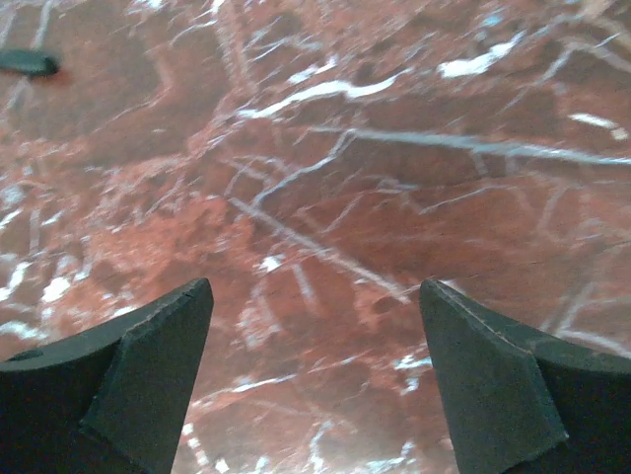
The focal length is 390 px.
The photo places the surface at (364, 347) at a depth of 23.4 centimetres.
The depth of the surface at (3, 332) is 29.1 centimetres.
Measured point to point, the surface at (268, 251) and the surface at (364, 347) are 8.7 centimetres apart.
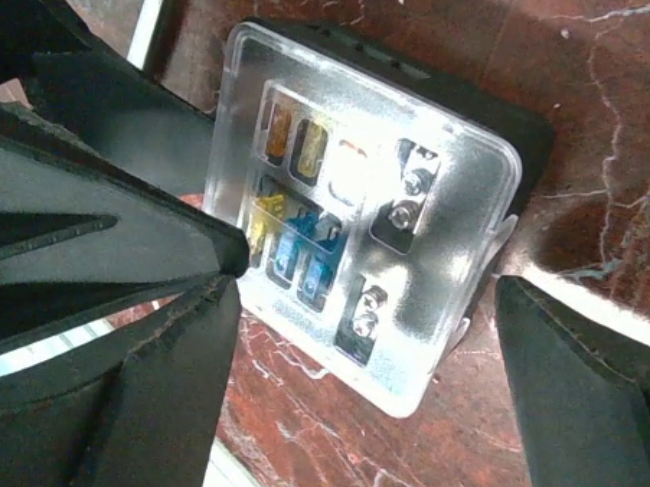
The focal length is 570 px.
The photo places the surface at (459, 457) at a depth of 19.6 centimetres.
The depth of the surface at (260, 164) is 16.4 centimetres.
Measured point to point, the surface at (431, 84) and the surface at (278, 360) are 14.4 centimetres apart.
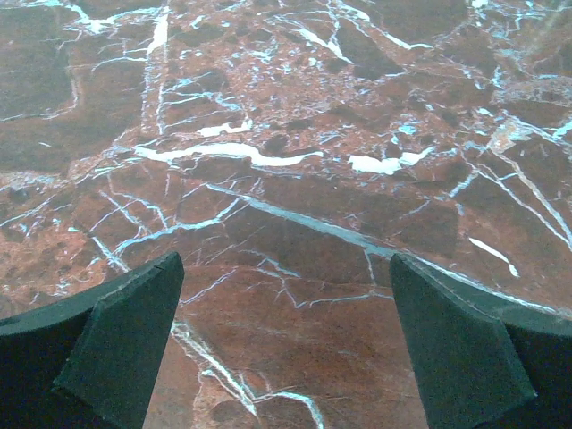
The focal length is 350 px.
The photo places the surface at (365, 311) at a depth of 18.8 centimetres.
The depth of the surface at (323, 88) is 25.2 centimetres.
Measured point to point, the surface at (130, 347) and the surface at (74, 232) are 14.1 centimetres apart.
